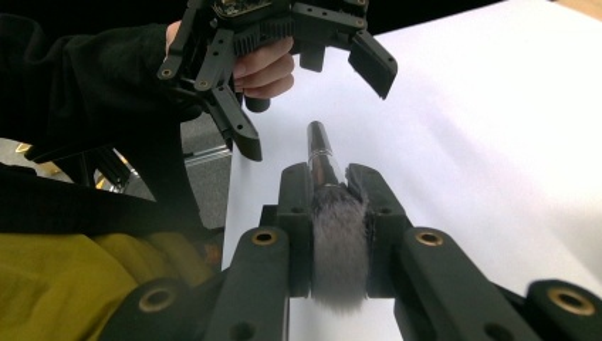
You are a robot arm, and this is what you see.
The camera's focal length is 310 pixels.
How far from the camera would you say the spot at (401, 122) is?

roughly 350 mm

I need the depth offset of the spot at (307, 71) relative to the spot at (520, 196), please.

roughly 223 mm

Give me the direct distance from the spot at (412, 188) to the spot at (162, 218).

roughly 342 mm

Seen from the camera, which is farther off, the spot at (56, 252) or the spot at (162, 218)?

the spot at (162, 218)

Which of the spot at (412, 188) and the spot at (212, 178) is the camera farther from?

the spot at (212, 178)

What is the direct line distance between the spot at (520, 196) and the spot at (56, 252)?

roughly 435 mm

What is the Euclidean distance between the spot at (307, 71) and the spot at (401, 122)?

roughly 191 mm

